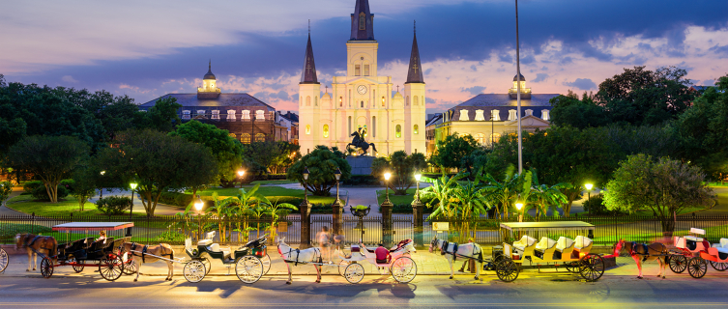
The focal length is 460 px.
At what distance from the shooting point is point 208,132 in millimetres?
48562

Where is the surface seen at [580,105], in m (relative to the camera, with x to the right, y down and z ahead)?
(27.67, -6.24, 59.12)

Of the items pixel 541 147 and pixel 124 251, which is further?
pixel 541 147

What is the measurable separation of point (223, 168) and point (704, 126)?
4057cm

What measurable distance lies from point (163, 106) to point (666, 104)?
227ft

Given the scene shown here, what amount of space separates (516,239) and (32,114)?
5267 centimetres

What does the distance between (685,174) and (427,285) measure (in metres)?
13.5

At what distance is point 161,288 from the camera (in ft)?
41.1

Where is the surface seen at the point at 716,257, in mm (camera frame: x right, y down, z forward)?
(10271, 2997, 13469)

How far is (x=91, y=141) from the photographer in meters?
55.0

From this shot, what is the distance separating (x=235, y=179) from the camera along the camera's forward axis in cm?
5497

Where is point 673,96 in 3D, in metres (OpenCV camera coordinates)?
(36.31, -6.87, 54.31)

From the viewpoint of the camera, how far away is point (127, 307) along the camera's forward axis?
1064 centimetres

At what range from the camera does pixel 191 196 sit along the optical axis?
115 feet

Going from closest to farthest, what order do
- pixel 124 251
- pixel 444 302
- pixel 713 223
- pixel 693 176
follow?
pixel 444 302
pixel 124 251
pixel 693 176
pixel 713 223

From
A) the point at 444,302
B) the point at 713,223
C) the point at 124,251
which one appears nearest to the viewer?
the point at 444,302

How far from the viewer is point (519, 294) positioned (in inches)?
468

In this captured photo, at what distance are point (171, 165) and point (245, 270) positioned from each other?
15.6m

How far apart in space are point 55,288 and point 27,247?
103 inches

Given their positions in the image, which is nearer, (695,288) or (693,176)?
(695,288)

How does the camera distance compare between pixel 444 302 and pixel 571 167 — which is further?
pixel 571 167

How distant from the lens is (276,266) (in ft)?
50.5

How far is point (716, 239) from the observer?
19250mm
